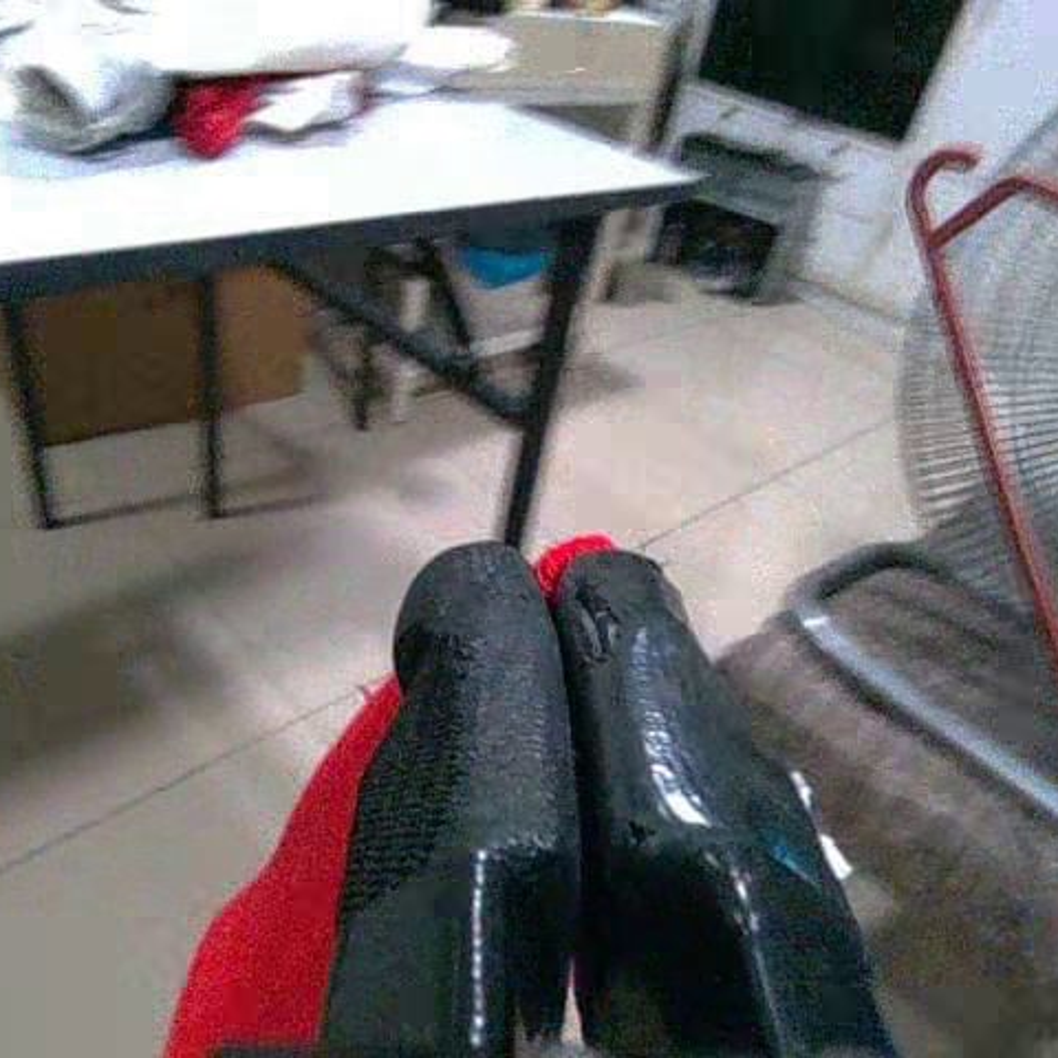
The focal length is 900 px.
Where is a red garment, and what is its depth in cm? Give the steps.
Location: (212, 109)
Opposite edges: (175, 117), (245, 117)
Span in the image = 245 - 175 = 70 px
Real span ~ 4.0 cm
Depth = focal length * real span / span in the image = 900 * 4.0 / 70 = 51.4 cm
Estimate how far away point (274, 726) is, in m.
1.06
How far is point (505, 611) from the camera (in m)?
0.08
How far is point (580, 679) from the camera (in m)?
0.07
